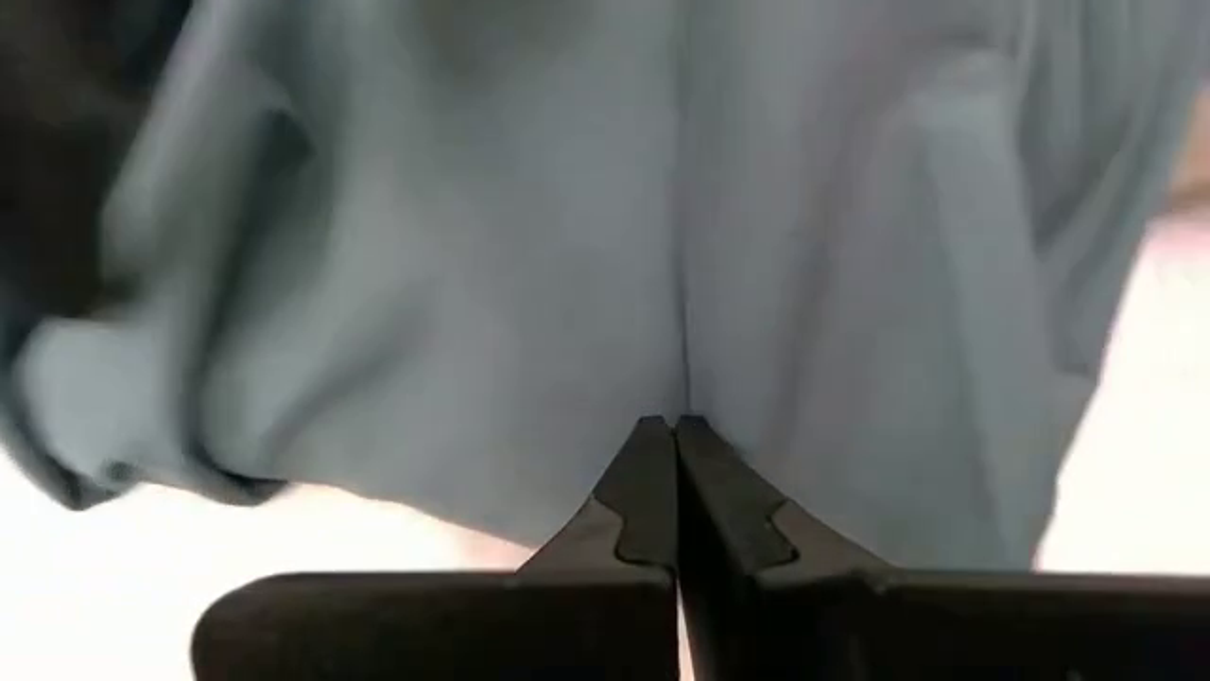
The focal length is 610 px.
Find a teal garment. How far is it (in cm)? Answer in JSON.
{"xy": [501, 226], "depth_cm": 13.0}
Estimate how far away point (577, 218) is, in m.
0.13
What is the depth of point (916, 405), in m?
0.12
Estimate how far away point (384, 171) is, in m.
0.13
